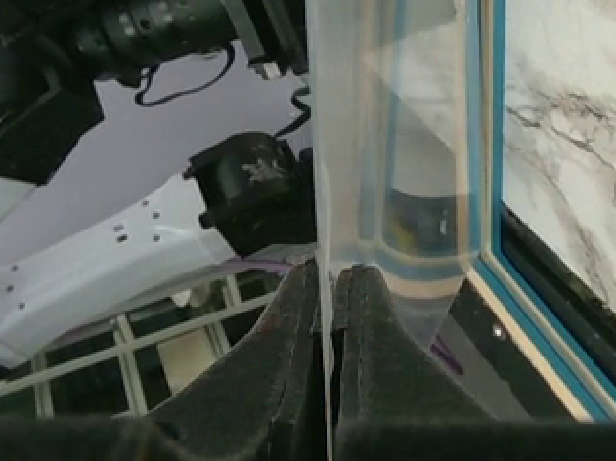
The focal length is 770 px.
Question: Of the point at column 597, row 370 and the point at column 223, row 311, which has the smaller depth? Answer in a sentence.
Answer: That's the point at column 597, row 370.

Question: Say whether the point at column 495, row 350 sits closer to the lens than the point at column 186, row 116 does.
Answer: yes

Question: How far into the scene is the point at column 487, row 129, counting from the camera in cm? Answer in a sentence.
Answer: It's roughly 42.3 cm from the lens.

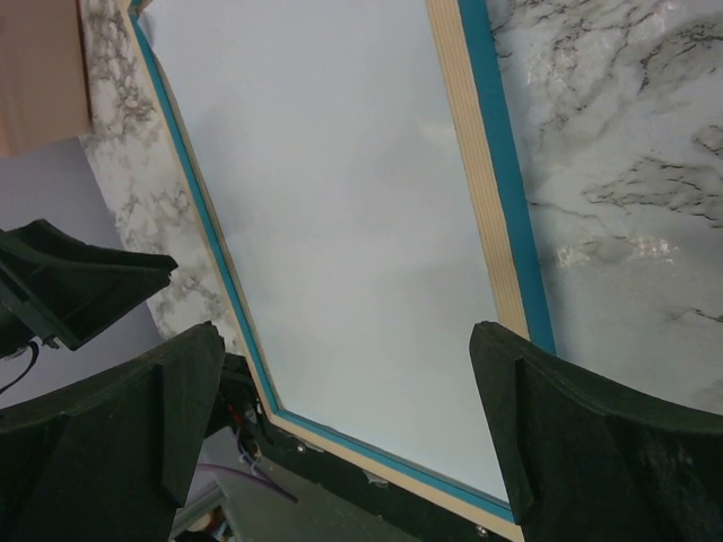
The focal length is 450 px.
Question: Of the point at column 567, row 522 and the point at column 355, row 480, which has the smaller depth? Answer in a sentence.
Answer: That's the point at column 567, row 522.

Question: Say whether the point at column 362, row 40 sits closer to the lens than the point at column 372, row 267 does.
Answer: yes

Question: How far into the scene is the point at column 293, row 166, counting from the camera in cm? Answer in a sentence.
Answer: It's roughly 32.1 cm from the lens.

